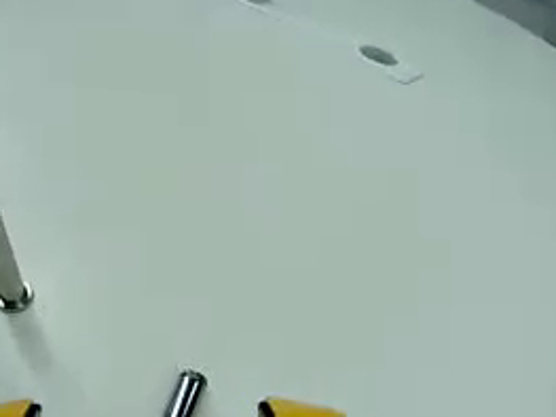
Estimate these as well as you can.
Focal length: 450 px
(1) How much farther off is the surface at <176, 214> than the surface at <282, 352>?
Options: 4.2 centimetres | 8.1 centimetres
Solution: 4.2 centimetres
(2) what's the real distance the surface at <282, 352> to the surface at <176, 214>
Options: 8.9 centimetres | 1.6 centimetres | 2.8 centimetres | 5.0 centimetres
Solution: 8.9 centimetres
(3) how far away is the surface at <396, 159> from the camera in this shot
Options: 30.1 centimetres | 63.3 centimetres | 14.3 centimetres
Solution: 30.1 centimetres
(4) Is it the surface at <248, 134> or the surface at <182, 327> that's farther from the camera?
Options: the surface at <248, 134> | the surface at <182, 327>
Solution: the surface at <248, 134>
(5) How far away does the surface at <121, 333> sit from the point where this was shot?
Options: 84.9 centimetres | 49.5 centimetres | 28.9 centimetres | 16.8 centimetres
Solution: 16.8 centimetres
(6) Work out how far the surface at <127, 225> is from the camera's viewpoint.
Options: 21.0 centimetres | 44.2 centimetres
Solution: 21.0 centimetres
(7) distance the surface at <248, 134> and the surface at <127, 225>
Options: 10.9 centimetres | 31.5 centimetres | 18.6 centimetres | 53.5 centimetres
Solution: 10.9 centimetres
